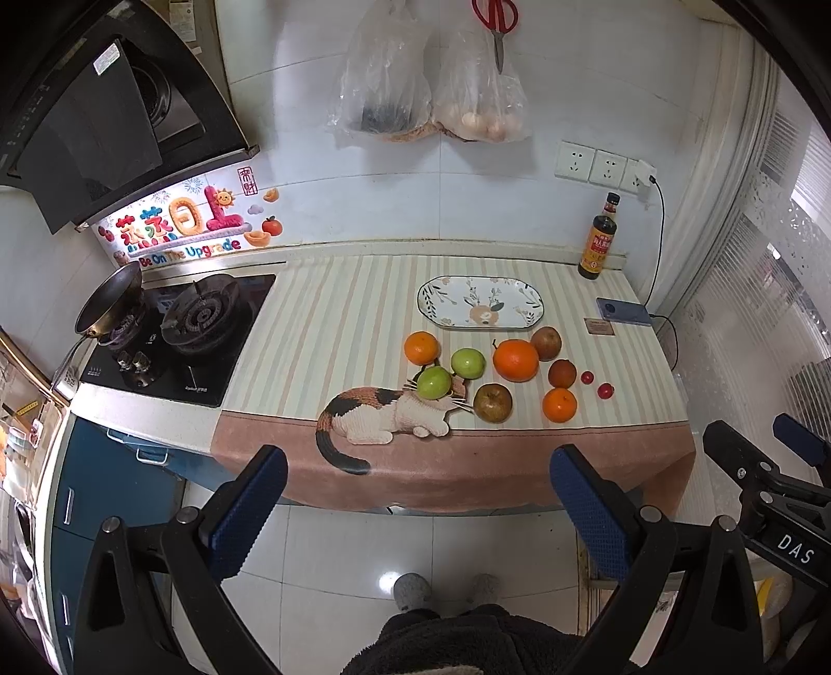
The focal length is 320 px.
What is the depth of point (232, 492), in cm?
7.9
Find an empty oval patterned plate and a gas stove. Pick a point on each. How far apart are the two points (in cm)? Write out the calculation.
Empty oval patterned plate: at (481, 309), depth ~ 66.9 cm
Gas stove: at (177, 338), depth ~ 60.9 cm
Gap in the image plane ~ 71.8 cm
Depth gap = 66.9 - 60.9 = 6.0 cm
Total distance = sqrt(gap in the image plane**2 + depth gap**2) = sqrt(71.8**2 + 6.0**2) = 72.1 cm
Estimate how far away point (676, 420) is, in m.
0.493
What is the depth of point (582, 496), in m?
0.085
